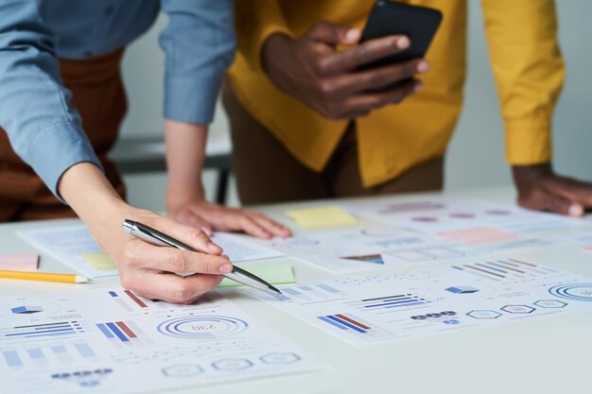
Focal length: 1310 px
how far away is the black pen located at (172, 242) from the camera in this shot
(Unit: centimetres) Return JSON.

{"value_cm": 113.9}

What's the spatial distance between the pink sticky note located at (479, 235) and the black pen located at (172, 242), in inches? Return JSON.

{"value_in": 16.1}

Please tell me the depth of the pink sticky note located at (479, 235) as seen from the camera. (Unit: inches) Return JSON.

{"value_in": 55.6}

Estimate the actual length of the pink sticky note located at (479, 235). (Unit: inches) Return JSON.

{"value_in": 3.3}

